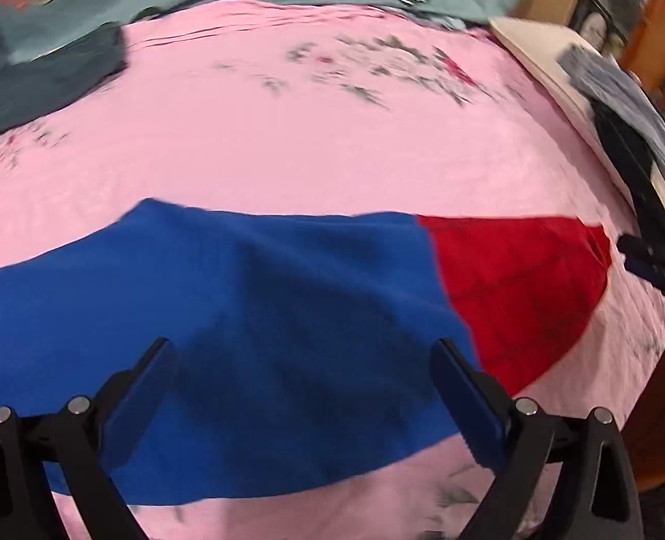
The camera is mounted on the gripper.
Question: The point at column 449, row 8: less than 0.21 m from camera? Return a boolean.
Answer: False

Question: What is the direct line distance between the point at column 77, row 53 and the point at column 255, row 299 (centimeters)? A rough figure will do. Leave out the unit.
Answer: 46

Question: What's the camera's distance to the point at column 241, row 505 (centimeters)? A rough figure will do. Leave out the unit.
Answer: 14

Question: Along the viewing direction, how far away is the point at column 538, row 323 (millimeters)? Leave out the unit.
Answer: 227

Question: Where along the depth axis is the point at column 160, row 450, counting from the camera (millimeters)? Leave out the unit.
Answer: 138

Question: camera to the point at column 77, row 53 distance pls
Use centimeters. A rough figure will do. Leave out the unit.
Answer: 26

